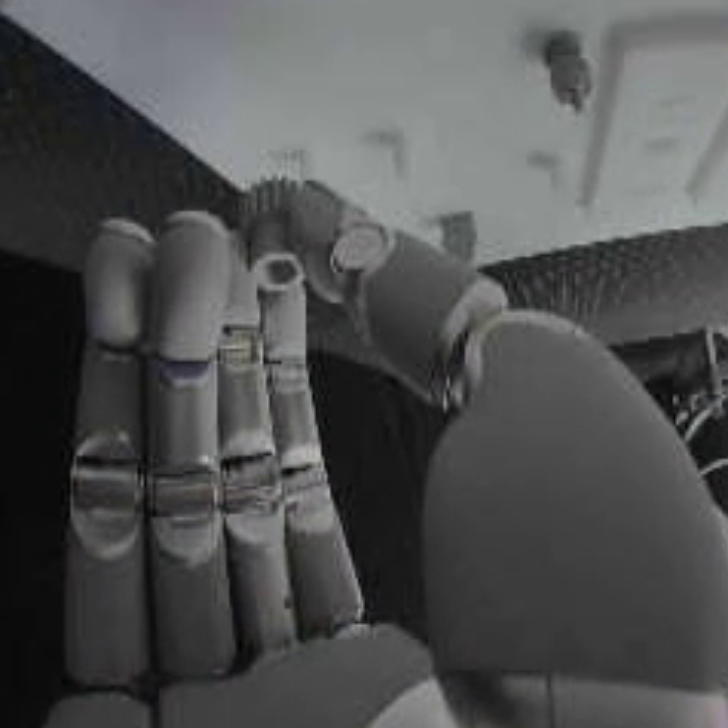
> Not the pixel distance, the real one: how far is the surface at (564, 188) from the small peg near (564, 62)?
Around 0.094 meters
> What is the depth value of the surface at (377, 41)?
Around 0.116 meters
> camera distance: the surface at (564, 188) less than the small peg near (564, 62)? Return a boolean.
False
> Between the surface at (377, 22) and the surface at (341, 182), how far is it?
Around 0.080 meters
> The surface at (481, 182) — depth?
Around 0.192 meters
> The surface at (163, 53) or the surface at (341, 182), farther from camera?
The surface at (341, 182)
